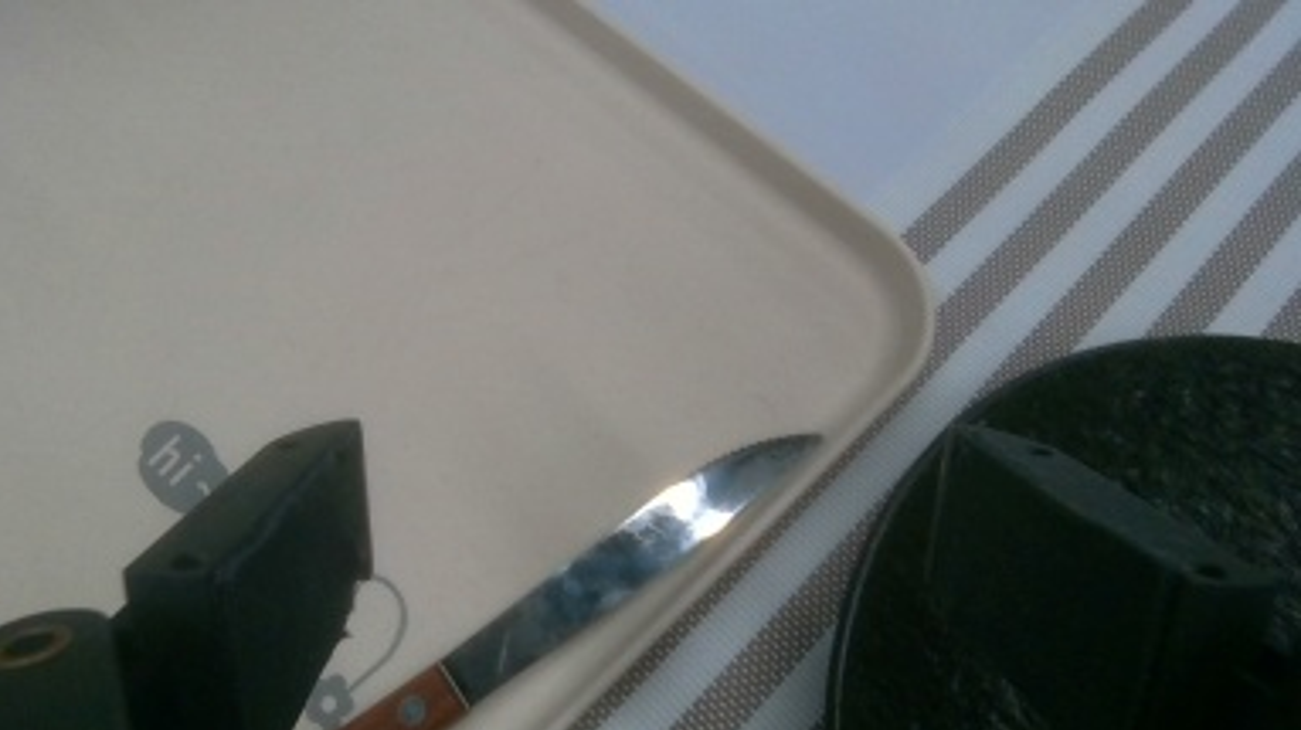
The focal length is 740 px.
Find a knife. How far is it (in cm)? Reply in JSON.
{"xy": [698, 504], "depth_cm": 18.3}
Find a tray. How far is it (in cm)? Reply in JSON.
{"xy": [242, 222], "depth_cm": 21.9}
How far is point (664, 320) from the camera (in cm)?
20.6
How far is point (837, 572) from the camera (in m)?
0.180
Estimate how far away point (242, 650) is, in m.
0.068
